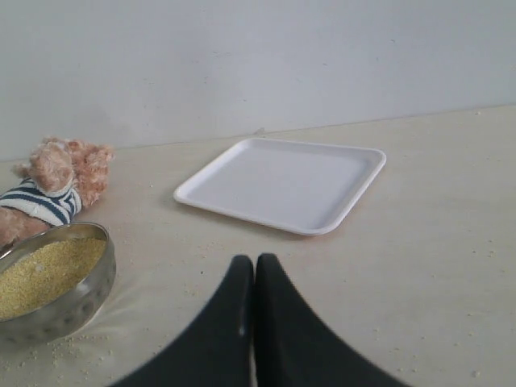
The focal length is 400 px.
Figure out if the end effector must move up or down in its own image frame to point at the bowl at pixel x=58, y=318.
Down.
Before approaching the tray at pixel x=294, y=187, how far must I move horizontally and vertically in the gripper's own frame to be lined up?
Right by 57 mm, down by 127 mm.
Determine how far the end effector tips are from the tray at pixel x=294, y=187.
Approximately 414 mm.
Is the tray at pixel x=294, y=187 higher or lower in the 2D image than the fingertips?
Higher.
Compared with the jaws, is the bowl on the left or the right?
Left.
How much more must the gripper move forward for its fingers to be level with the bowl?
Approximately 186 mm.
